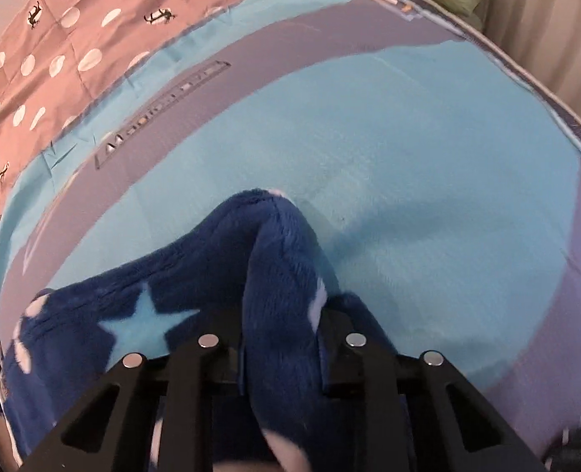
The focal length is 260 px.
Input: The point at 440,60 to the point at 259,336, how far?
1) 215 mm
2) 318 mm
3) 99 mm
4) 146 mm
Output: 2
Input: the point at 496,145 or the point at 259,336 nearer to camera
1) the point at 496,145
2) the point at 259,336
Output: 2
Input: what's the real distance the point at 334,329 to the point at 324,73
1) 295 mm
2) 653 mm
3) 199 mm
4) 439 mm
Output: 3
Input: How far are the point at 496,145 and the point at 370,127 from each other?
1) 68 mm
2) 196 mm
3) 115 mm
Output: 3
Input: Range to the point at 243,231?
1) 124 mm
2) 898 mm
3) 464 mm
4) 240 mm
Output: 1
Input: Give me the depth of the point at 334,329.
1) 162 mm
2) 277 mm
3) 94 mm
4) 55 mm
Output: 3
